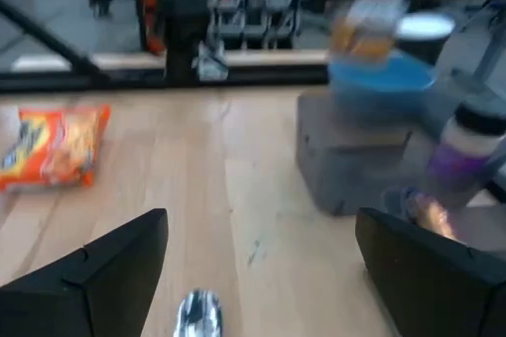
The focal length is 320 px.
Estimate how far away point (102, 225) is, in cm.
32.8
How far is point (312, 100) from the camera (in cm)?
38.6
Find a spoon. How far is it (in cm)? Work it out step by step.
Position in the image: (198, 312)
Edge pixels: (177, 315), (221, 315)
Size in pixels = 221 - 177 = 44 px
Actual size: about 3.3 cm
Depth = focal length * actual size / size in pixels = 320 * 3.3 / 44 = 24.0 cm
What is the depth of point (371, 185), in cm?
30.8
